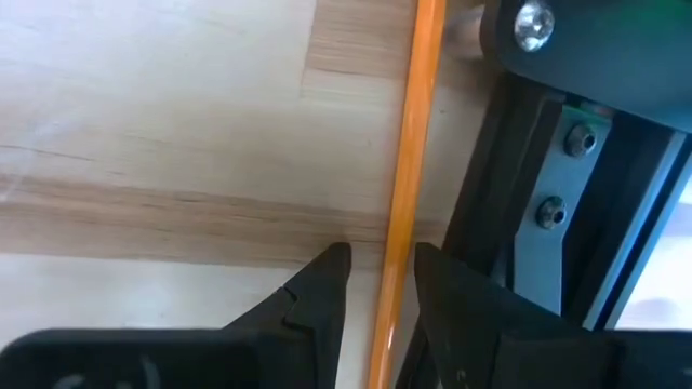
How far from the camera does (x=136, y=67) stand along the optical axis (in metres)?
0.076

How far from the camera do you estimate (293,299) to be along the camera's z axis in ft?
0.227

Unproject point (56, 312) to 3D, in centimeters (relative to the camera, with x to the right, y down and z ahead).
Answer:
(-7.2, 2.9, 8.6)

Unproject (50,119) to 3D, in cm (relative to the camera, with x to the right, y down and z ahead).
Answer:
(-6.3, -1.6, 7.4)

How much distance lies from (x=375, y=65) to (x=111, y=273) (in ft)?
0.281

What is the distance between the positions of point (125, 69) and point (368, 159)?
0.202ft

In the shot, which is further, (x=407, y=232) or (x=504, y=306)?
(x=407, y=232)

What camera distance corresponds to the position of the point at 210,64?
0.263 ft

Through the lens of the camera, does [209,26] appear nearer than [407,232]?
Yes

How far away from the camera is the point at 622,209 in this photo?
0.107 meters

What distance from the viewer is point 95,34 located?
7.1 centimetres

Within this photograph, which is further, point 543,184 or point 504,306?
point 543,184

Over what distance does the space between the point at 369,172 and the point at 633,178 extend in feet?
0.264

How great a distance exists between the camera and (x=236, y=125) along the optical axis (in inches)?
3.38

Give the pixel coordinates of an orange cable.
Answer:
(409, 162)

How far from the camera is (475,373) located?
2.63 inches

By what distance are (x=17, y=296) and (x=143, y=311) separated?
2.7 centimetres

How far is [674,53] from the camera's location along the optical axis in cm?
9.0
